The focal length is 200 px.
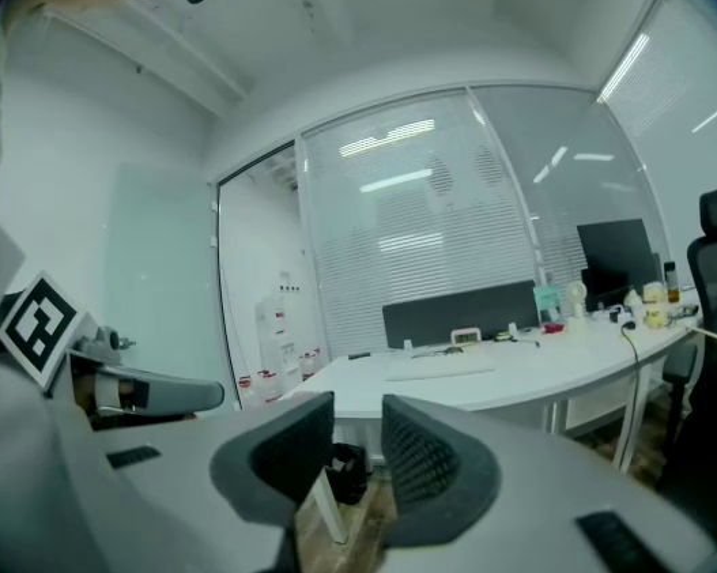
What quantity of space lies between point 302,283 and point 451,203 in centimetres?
263.1

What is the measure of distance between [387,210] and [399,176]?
23.9 centimetres

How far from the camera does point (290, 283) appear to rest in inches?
115.19

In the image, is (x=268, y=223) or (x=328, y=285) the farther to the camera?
(x=268, y=223)

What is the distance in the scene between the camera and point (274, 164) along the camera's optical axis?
106.54 inches

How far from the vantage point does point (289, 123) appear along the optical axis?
55.69 inches

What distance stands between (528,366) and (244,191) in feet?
10.147

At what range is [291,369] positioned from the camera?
2.160 metres

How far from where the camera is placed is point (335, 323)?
1190 millimetres

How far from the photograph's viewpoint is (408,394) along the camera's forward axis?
0.539 metres

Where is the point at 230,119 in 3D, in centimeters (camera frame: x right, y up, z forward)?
(-141.1, 185.8, 169.9)

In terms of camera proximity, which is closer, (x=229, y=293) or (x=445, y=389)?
(x=445, y=389)

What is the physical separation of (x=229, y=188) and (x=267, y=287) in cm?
129.8

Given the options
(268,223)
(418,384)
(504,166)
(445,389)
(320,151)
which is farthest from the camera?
(268,223)

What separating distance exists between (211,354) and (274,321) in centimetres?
82.9

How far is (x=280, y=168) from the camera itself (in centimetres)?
288.7

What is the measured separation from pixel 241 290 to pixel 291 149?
1.482 m

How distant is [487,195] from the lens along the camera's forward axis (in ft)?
3.278

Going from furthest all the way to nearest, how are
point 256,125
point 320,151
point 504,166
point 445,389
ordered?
point 256,125
point 320,151
point 504,166
point 445,389

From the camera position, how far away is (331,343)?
118.8cm

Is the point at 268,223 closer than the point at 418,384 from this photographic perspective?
No

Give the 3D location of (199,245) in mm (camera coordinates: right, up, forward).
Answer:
(-1275, 335, 1401)

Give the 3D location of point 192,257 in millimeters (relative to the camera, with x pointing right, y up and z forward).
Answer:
(-1279, 228, 1333)
